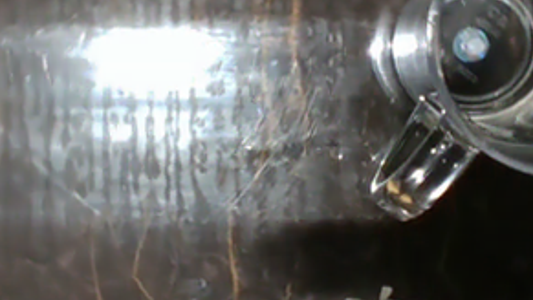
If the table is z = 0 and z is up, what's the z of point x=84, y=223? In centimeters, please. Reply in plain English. It's 0 centimetres up.
